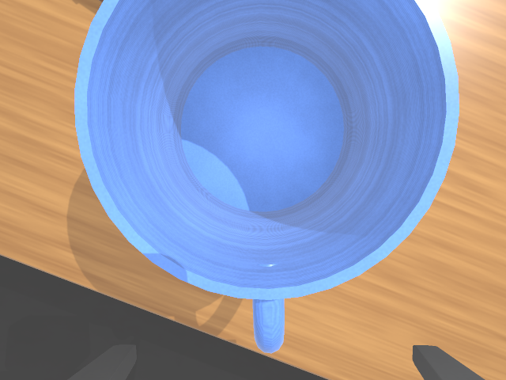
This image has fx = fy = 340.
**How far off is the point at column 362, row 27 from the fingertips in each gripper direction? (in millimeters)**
Right: 28 millimeters, up: 86 millimeters, forward: 36 millimeters.

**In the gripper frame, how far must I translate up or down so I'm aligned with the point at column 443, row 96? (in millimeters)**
Up: 61 millimeters.

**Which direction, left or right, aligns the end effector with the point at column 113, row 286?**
Left.

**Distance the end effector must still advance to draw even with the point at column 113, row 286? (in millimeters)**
Approx. 107 millimeters.

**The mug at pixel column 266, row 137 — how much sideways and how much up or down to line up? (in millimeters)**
Left: 2 millimeters, up: 54 millimeters.

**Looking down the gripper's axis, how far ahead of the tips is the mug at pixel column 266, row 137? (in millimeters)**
Approx. 105 millimeters.

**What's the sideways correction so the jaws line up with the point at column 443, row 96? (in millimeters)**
Right: 40 millimeters.

